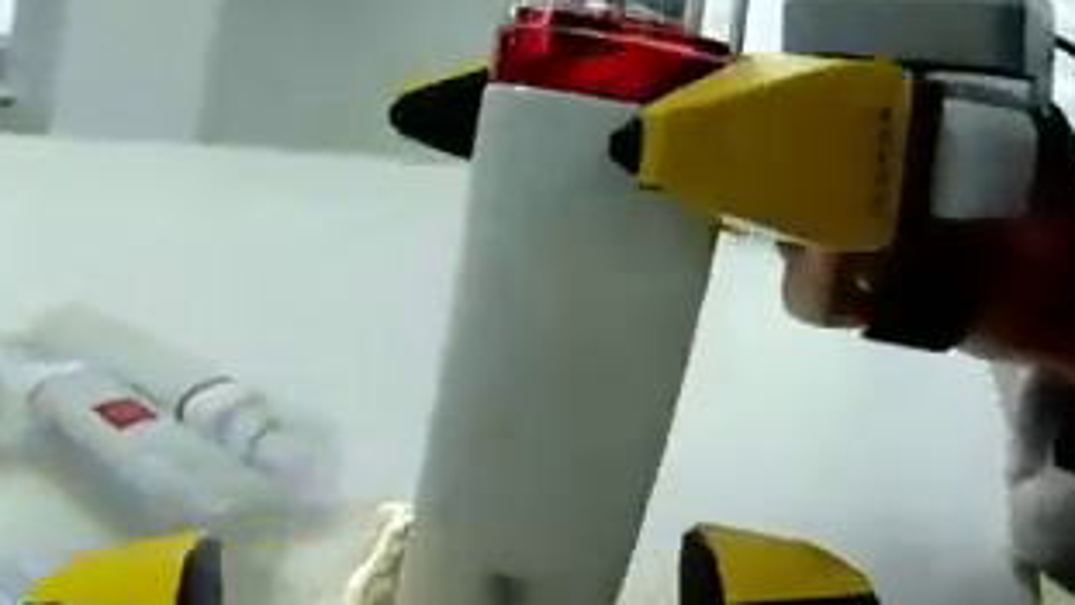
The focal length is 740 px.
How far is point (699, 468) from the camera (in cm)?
27.1
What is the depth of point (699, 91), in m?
0.083
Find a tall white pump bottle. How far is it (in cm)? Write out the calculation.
Position in the image: (578, 299)
Edges: (464, 248), (702, 288)
Apparent size = sqrt((702 - 464)^2 + (288 - 248)^2) = 241 px
True size: about 3.6 cm
Distance = focal length * true size / apparent size = 740 * 3.6 / 241 = 11.1 cm
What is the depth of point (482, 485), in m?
0.108
